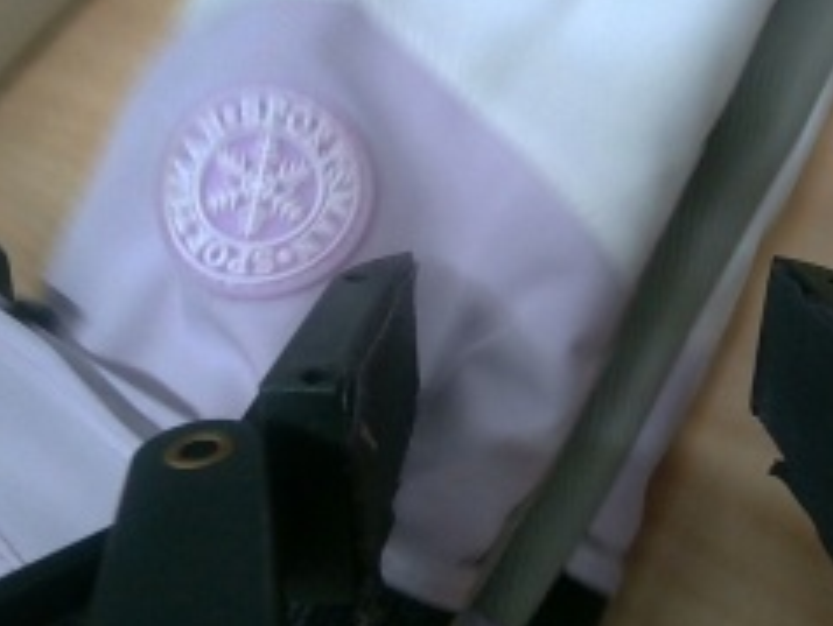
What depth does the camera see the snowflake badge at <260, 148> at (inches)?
4.6
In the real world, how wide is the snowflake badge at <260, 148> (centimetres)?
3.2
